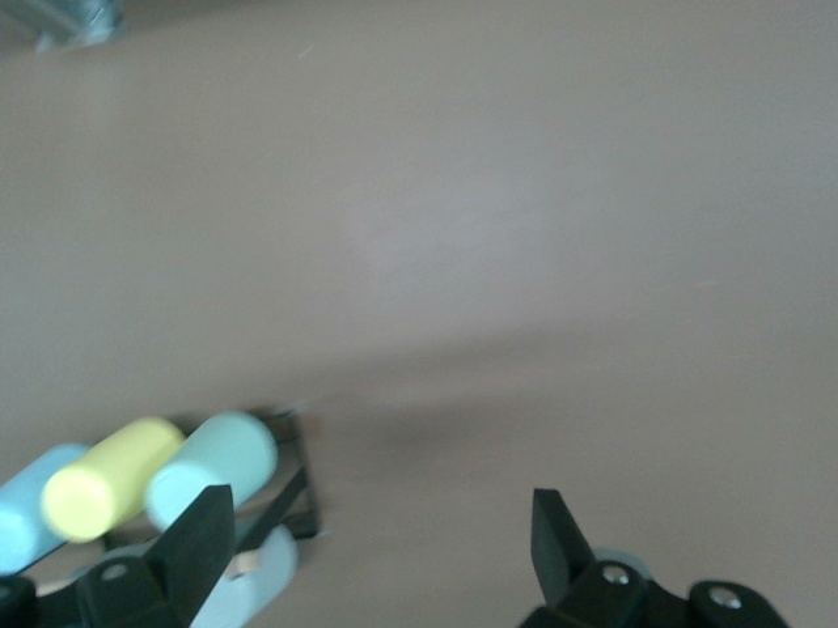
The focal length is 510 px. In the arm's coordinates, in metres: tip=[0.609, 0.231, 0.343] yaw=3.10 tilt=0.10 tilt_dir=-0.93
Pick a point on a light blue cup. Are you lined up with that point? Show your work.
Light blue cup: pixel (231, 450)
Going straight down, the gripper lands at: (430, 361)
Offset right in the image ≈ -0.156 m
Offset up in the image ≈ -0.057 m
Image right, in the arm's axes = (cos(yaw), sin(yaw)) = (cos(3.10), sin(3.10)) = (-0.999, 0.042)
Image up, in the arm's axes = (-sin(yaw), cos(yaw)) = (-0.042, -0.999)
Move = offset right × image right + offset up × image up = -0.156 × (-0.999, 0.042) + (-0.057) × (-0.042, -0.999) = (0.158, 0.050) m
Target = tip + move = (0.609, 0.231) + (0.158, 0.050) = (0.767, 0.281) m
Distance to move = √(0.158² + 0.050²) = 0.166 m
Lined up (within 0.02 m)? 0.166 ≥ 0.02, so no
